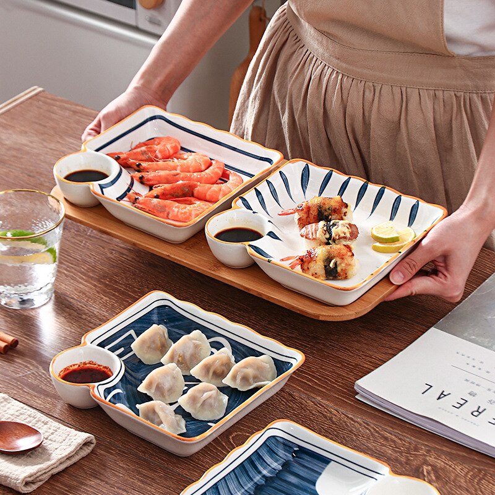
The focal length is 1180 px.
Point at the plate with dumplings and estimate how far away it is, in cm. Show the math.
Pixel: (185, 370)
Edge pixels: (81, 344), (289, 374)
Span in pixels = √((289 − 81)² + (374 − 344)²) = 210 px
True span ≈ 20.6 cm
Distance = focal length × true span ÷ span in pixels = 1180 × 20.6 ÷ 210 = 115.8 cm
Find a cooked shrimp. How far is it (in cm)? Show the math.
Pixel: (181, 176)
Edge pixels: (135, 179), (222, 172)
Span in pixels = √((222 − 135)² + (179 − 172)²) = 87 px
True span ≈ 10.5 cm
Distance = focal length × true span ÷ span in pixels = 1180 × 10.5 ÷ 87 = 142.4 cm
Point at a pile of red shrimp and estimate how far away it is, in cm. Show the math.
Pixel: (176, 179)
Edge pixels: (107, 153), (228, 193)
Span in pixels = √((228 − 107)² + (193 − 153)²) = 127 px
True span ≈ 15.5 cm
Distance = focal length × true span ÷ span in pixels = 1180 × 15.5 ÷ 127 = 144.0 cm
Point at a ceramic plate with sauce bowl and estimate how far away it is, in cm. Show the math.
Pixel: (135, 370)
Edge pixels: (50, 367), (293, 370)
Span in pixels = √((293 − 50)² + (370 − 367)²) = 243 px
True span ≈ 24.2 cm
Distance = focal length × true span ÷ span in pixels = 1180 × 24.2 ÷ 243 = 117.5 cm
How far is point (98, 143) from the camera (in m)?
1.463
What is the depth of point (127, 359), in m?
1.180
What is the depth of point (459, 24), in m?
1.384
